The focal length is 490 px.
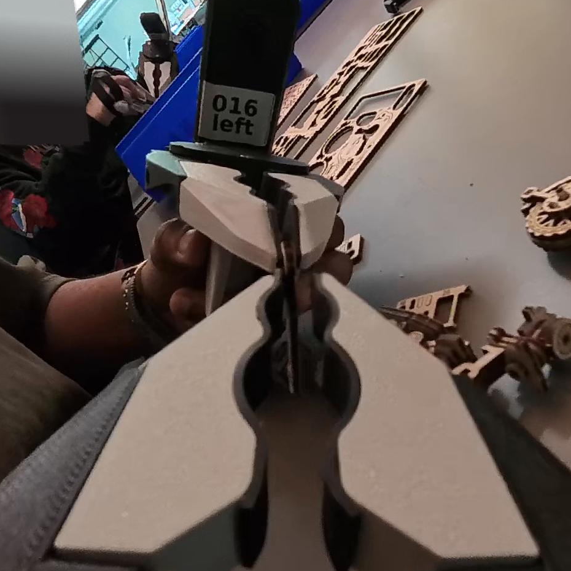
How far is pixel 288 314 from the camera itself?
14.6 centimetres

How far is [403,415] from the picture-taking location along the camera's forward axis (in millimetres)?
82

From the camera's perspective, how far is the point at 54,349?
1.254ft

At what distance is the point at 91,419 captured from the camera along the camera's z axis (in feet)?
0.273
